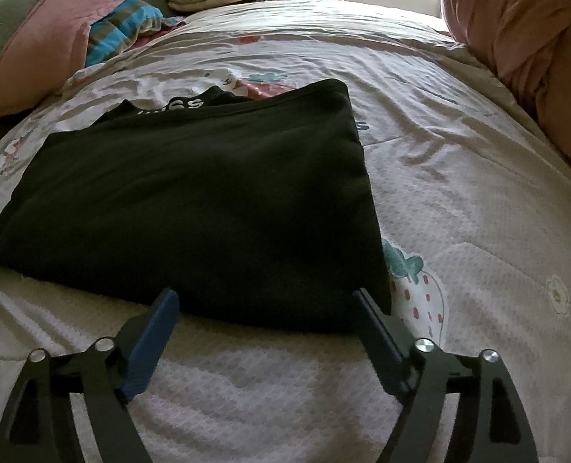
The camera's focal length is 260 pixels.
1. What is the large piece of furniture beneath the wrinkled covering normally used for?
It is normally used for sleeping or resting on.
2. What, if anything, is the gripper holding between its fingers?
The gripper isn't holding anything; its fingers are apart and empty.
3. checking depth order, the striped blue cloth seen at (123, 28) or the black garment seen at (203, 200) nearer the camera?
The black garment
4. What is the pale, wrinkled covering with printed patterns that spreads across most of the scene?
A bed sheet
